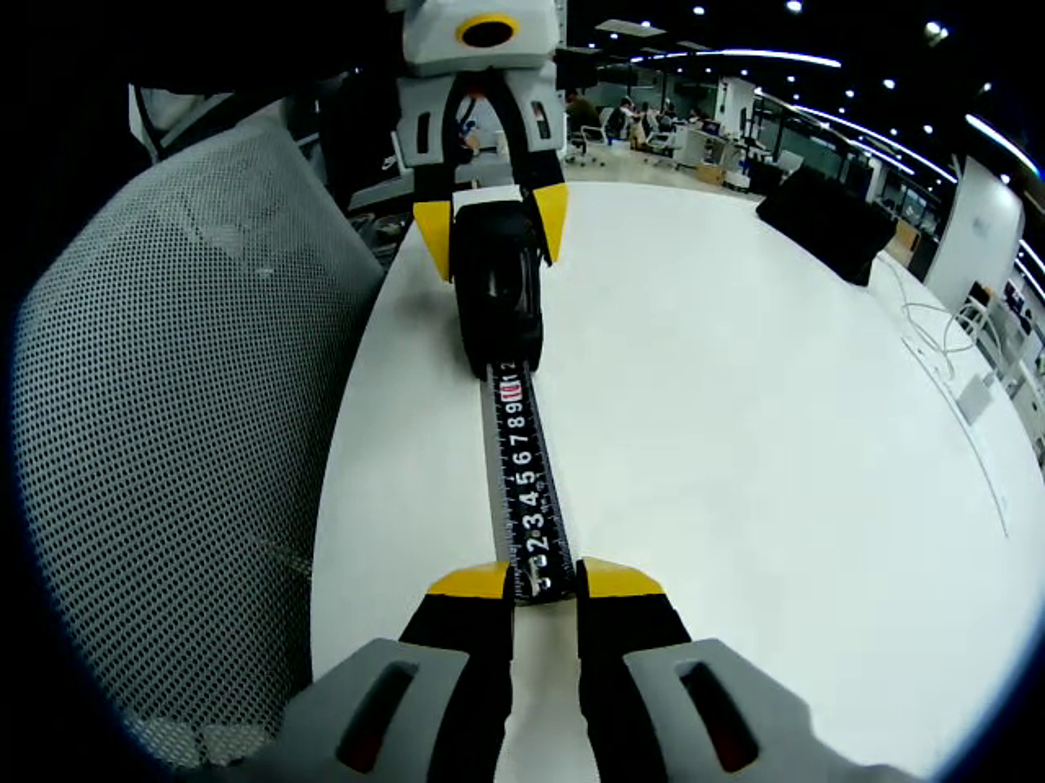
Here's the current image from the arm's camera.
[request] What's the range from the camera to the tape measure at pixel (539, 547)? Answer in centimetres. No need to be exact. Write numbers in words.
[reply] thirteen centimetres
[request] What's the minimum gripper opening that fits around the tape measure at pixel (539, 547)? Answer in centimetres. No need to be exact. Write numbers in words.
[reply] two centimetres
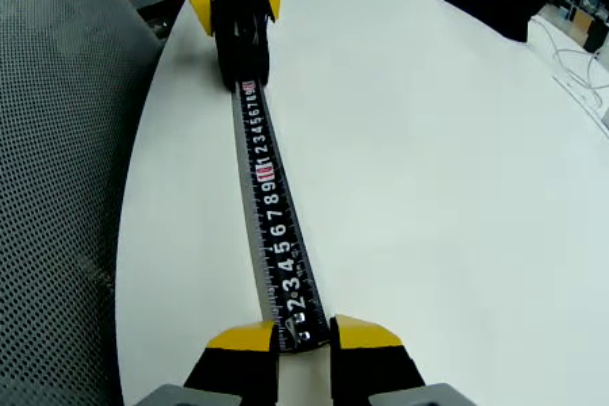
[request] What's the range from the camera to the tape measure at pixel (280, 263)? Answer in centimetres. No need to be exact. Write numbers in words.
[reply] fourteen centimetres
